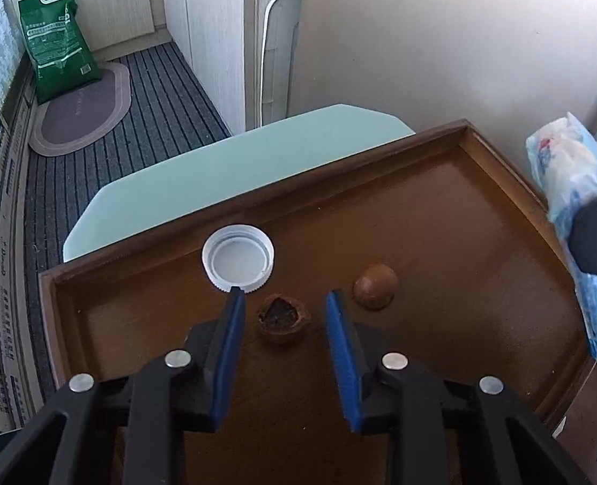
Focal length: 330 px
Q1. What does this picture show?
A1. A gripper with two blue-tipped fingers reaches over a brown tray holding a white cap and two small round brown objects.

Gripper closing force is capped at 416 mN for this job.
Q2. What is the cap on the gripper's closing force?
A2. The closing force is capped at 416 mN.

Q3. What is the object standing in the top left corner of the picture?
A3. A green bag

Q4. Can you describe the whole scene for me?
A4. A black gripper with blue fingertips is held over a brown tray with a raised rim, on which lie a white plastic cap and two small brown objects, one of them broken open. A pale green surface shows past the tray's far edge, and a blue-and-white package is at the right. In the background there is a dark striped floor covering with a grey mat and a green bag.

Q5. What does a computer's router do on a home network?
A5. Directs data between devices and the internet

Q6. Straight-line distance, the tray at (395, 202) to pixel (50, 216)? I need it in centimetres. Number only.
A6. 80.3

